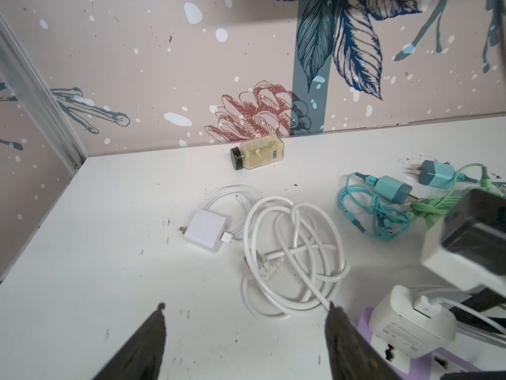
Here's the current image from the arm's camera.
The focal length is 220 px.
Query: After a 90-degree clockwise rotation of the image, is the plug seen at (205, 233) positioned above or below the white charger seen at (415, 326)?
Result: above
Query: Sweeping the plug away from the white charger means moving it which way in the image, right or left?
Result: left
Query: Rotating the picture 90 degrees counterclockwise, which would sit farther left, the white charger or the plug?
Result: the plug
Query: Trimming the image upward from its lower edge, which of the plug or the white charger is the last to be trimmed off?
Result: the plug
